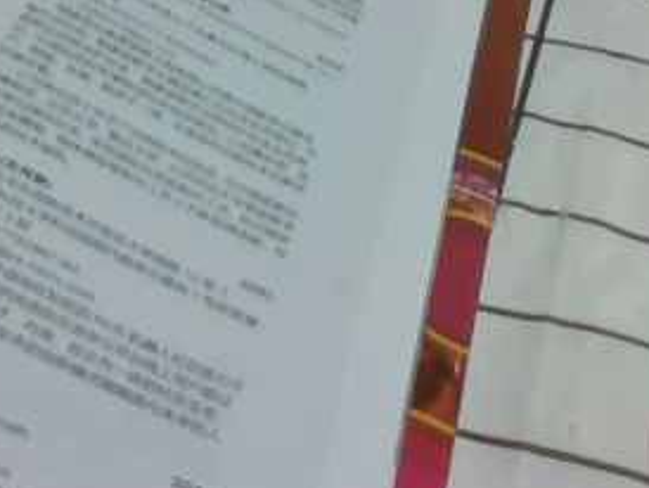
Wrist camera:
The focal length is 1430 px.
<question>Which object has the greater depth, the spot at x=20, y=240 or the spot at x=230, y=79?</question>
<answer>spot at x=230, y=79</answer>
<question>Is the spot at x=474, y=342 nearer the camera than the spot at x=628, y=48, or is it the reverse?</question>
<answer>spot at x=474, y=342</answer>
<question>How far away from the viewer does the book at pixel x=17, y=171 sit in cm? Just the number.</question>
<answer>30.7</answer>
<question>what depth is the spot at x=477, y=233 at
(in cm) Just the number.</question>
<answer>35.6</answer>
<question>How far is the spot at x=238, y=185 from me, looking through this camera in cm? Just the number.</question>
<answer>33.7</answer>
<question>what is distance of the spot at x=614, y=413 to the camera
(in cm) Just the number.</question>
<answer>32.5</answer>
